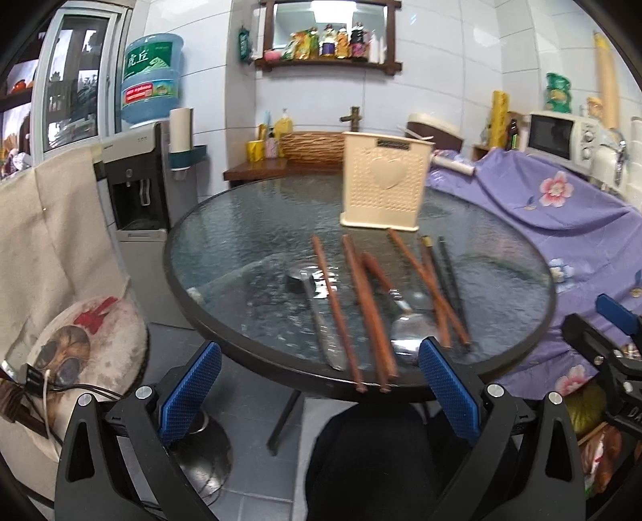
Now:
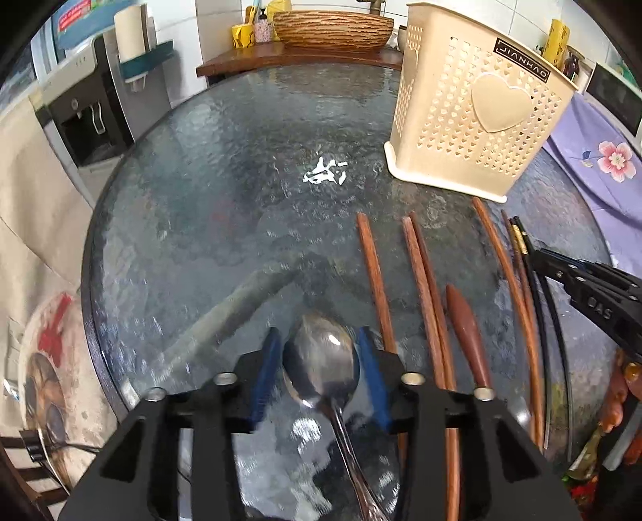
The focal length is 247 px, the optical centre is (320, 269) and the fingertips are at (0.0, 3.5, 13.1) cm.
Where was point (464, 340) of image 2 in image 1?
[372, 271]
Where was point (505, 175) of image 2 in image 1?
[407, 212]
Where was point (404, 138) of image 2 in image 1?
[344, 203]
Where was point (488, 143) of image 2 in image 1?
[389, 195]
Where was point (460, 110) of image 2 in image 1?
[367, 181]
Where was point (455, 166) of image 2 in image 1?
[374, 213]
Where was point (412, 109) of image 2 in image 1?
[345, 186]
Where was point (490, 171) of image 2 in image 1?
[396, 211]
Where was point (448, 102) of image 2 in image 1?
[360, 179]
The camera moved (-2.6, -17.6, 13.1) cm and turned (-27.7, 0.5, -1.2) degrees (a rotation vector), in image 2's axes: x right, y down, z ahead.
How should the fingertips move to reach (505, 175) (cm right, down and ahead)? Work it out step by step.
In image 1: (407, 212)
Lens distortion: too large to triangulate
Depth ≈ 16.9 cm
Right of the camera ≈ 17.2 cm
Down from the camera ≈ -8.8 cm
Offset = (right, down, depth) - fingertips = (17.2, -8.8, 16.9) - (0.0, 3.5, 13.1) = (17.2, -12.3, 3.8) cm
Is that point where the fingertips would close? no
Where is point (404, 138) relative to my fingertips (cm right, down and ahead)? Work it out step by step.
In image 1: (344, 203)
Lens distortion: too large to triangulate
Depth ≈ 16.8 cm
Right of the camera ≈ 6.7 cm
Down from the camera ≈ -10.5 cm
Offset = (right, down, depth) - fingertips = (6.7, -10.5, 16.8) - (0.0, 3.5, 13.1) = (6.7, -14.0, 3.7) cm
Is that point where the fingertips would close? no
